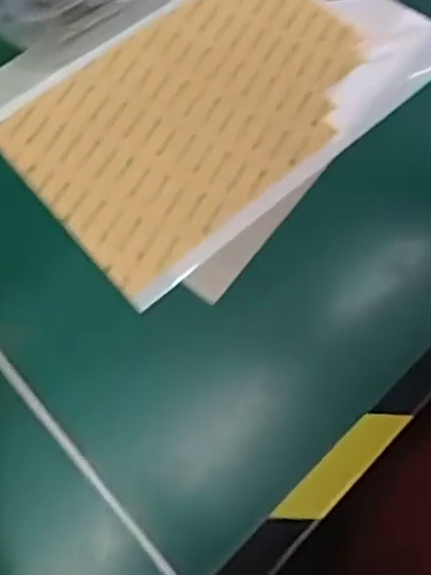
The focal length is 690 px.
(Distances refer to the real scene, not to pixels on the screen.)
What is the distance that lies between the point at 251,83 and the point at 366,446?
0.244 metres

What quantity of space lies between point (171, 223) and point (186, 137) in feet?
0.205

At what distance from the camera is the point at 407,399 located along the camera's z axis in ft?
1.325

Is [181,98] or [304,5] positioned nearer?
[181,98]

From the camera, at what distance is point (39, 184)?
426 millimetres

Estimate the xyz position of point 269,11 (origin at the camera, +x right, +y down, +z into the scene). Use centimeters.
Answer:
(4.0, -20.6, 49.6)

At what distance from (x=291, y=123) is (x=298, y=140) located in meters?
0.015

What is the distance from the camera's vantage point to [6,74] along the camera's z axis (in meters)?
0.451

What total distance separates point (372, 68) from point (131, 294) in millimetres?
236

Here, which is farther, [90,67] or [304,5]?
[304,5]

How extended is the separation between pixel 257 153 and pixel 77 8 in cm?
15.7

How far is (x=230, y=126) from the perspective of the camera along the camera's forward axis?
0.456 m

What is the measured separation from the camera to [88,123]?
0.440 m

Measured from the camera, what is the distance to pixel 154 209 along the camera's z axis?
42.7cm

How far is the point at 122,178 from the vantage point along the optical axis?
431 millimetres

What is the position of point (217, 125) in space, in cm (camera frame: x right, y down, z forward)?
(0.1, -10.9, 45.3)

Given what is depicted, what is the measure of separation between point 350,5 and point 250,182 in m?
0.176

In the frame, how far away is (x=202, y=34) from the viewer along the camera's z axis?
479mm

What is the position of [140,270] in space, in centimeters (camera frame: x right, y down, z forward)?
(-4.5, -1.2, 41.4)

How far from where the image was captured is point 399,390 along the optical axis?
0.406 metres
